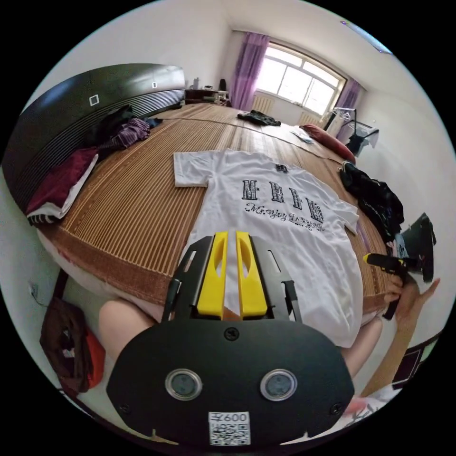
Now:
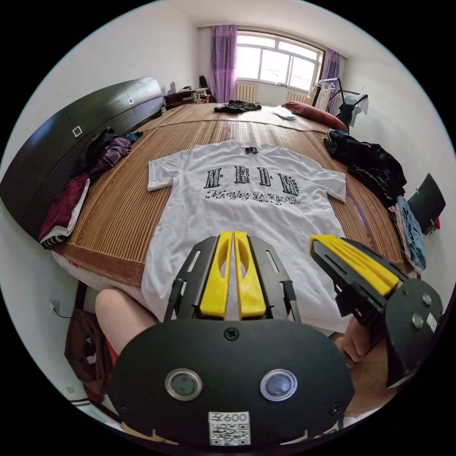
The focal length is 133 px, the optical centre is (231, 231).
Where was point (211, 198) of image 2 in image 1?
[251, 212]
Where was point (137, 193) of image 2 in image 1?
[159, 185]
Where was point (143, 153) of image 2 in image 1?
[164, 141]
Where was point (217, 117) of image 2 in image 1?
[242, 124]
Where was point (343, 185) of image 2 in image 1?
[356, 218]
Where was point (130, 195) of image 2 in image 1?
[150, 187]
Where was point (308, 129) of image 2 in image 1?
[325, 156]
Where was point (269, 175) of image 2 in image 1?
[299, 198]
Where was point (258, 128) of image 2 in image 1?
[283, 146]
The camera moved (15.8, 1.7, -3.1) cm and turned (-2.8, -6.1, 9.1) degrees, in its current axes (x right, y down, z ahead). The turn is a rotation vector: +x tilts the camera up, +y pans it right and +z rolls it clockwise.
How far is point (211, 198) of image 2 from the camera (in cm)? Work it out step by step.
Match in image 1: (251, 212)
Lens distortion: small
Without the rotation = (251, 212) rotated by (2.8, 6.1, -9.1) degrees = (262, 201)
Shift in x = 262 - 211 = 51 px
Pixels from centre = 262 - 231 = 31 px
Depth = (focal length * move right - pixels from centre * move ahead) / shift = (133 * 15.8 - 31 * (-3.1)) / 51 = (2101.4 - (-96.1)) / 51 = 2197.5 / 51 = 43.1 cm
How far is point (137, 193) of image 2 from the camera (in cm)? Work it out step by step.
Match in image 1: (159, 185)
Lens distortion: too large to triangulate
Depth: about 45.7 cm
